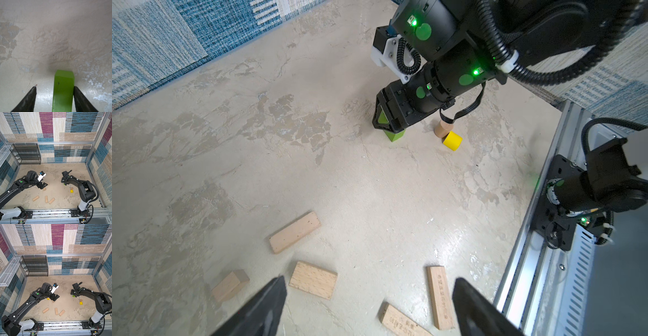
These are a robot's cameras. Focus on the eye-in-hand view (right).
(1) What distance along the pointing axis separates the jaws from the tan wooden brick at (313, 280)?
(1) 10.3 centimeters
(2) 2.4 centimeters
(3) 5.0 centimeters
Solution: (1)
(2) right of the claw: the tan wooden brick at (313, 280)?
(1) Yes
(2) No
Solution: (2)
